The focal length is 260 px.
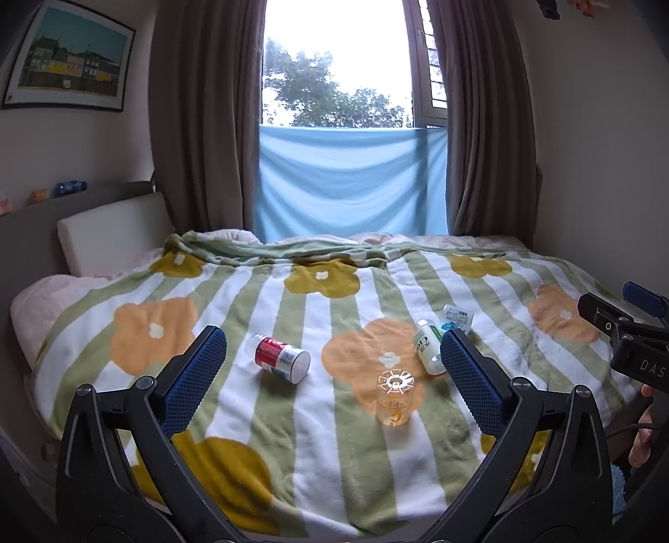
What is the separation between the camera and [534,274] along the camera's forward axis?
676 millimetres

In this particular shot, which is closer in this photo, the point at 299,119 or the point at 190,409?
the point at 190,409

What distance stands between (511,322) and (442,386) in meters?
0.311

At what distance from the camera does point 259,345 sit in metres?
0.458

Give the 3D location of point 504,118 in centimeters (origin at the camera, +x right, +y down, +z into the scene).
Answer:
(93.6, -75.3, 104.0)

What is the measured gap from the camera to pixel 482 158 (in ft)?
3.608

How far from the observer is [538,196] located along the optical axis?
1104 mm

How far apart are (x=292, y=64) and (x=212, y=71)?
0.475 metres

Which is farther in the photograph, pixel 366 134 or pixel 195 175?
pixel 366 134

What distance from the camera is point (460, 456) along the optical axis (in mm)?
261

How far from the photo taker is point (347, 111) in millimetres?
1269

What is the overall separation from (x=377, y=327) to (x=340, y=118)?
1150 mm

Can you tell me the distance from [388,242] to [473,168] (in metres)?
0.622

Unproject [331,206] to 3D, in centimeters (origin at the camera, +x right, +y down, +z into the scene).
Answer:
(-1.4, -26.3, 137.5)

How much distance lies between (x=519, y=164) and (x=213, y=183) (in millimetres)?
1635

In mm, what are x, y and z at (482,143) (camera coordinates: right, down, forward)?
(758, -576, 1074)

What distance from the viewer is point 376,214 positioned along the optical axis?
139.7 centimetres

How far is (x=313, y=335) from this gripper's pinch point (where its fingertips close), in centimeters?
47.8

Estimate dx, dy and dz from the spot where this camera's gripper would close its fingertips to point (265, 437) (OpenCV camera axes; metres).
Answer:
(-0.105, 0.244, 0.180)

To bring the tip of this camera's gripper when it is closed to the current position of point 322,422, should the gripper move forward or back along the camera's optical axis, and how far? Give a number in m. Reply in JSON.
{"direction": "forward", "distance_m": 0.215}

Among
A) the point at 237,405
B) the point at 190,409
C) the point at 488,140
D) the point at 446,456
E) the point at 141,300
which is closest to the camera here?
the point at 190,409

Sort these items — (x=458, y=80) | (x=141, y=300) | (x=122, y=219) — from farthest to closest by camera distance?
(x=458, y=80), (x=122, y=219), (x=141, y=300)

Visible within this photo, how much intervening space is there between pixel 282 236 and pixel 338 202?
1.182 feet

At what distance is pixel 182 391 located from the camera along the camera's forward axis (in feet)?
0.226

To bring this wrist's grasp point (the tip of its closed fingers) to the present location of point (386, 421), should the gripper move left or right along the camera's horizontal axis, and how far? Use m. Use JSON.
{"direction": "right", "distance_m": 0.083}

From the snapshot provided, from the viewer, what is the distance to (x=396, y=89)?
1.228 meters
